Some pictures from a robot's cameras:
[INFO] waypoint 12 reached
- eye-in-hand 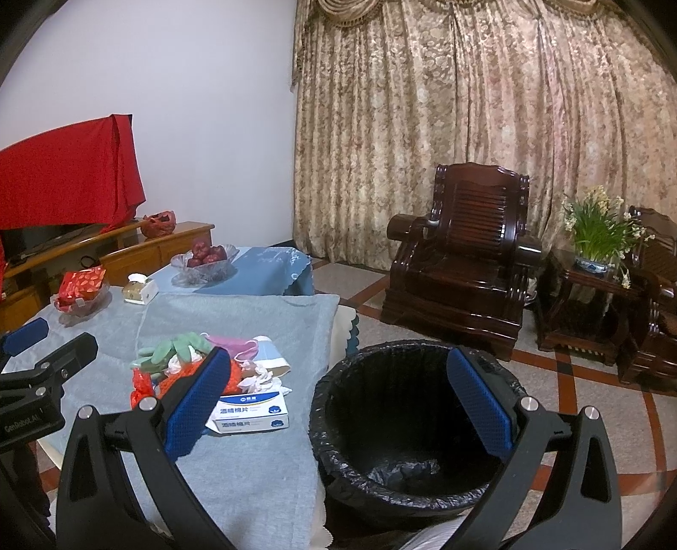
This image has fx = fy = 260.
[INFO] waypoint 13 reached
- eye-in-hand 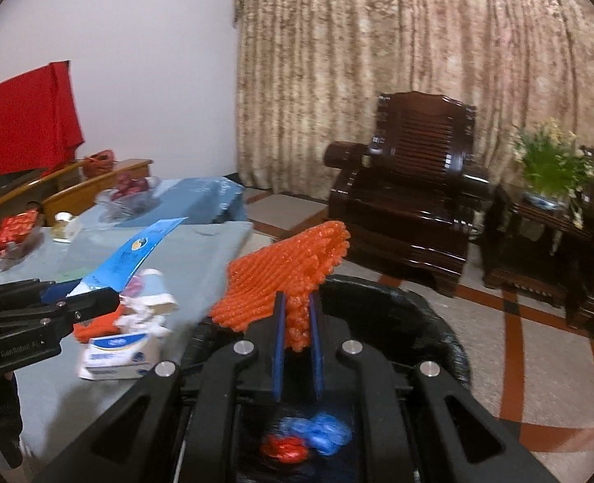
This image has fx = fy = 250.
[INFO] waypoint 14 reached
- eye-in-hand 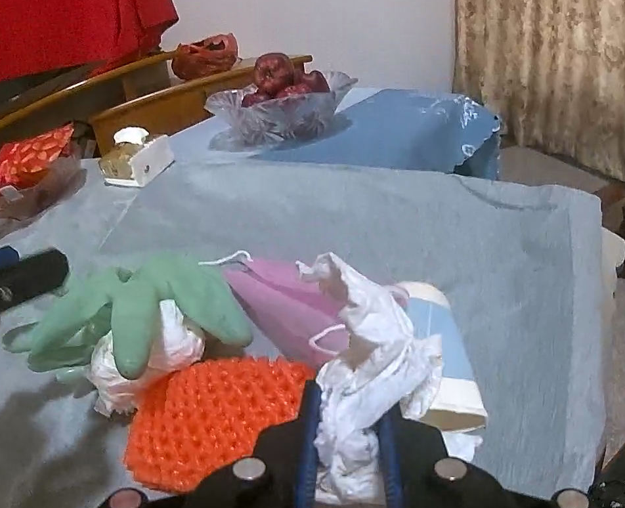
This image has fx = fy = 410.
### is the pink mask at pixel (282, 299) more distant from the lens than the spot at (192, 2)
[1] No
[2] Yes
[1]

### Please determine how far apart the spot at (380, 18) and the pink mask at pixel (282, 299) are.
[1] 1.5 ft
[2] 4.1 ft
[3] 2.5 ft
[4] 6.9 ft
[4]

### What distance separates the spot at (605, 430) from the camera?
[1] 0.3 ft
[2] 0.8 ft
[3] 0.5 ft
[3]

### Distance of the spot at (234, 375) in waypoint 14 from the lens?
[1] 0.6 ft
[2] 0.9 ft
[1]

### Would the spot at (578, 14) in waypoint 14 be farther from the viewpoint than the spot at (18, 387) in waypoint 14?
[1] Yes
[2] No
[1]

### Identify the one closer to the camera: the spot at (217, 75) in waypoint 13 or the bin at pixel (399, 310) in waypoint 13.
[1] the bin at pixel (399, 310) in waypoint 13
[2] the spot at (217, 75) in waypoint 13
[1]

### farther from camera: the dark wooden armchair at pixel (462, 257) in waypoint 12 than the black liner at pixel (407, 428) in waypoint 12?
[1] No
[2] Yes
[2]

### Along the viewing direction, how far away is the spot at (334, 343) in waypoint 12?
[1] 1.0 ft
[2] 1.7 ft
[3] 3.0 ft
[2]

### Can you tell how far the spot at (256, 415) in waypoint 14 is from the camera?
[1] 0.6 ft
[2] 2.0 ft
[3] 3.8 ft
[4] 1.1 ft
[1]

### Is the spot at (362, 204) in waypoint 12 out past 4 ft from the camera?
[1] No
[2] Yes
[2]

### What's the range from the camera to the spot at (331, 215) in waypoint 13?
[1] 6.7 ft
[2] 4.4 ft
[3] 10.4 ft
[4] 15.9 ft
[2]

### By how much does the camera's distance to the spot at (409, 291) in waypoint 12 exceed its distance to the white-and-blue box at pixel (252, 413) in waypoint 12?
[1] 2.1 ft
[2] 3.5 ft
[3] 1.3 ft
[2]

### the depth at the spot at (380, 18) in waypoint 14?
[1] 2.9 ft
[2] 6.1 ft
[2]

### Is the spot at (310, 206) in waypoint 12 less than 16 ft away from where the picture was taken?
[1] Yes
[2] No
[1]

